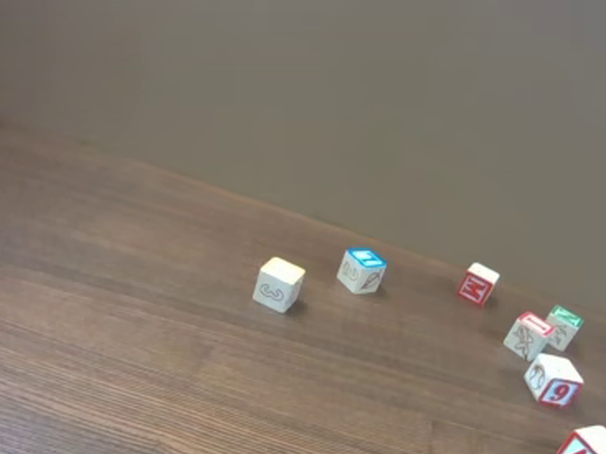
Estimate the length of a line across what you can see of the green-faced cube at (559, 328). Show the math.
Actual size ≈ 3.9 cm
Edge pixels: (549, 344), (571, 311)
Size in the image = √((571 − 549)² + (344 − 311)²) = 40 px
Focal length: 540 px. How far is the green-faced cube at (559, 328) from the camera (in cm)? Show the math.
Depth = focal length × actual size / size in the image = 540 × 3.9 / 40 = 52.6 cm
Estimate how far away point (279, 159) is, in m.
0.598
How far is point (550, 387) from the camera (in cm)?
43.4
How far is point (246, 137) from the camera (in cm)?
59.0
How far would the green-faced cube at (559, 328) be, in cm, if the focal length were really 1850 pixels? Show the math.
Depth = focal length × actual size / size in the image = 1850 × 3.9 / 40 = 180.4 cm
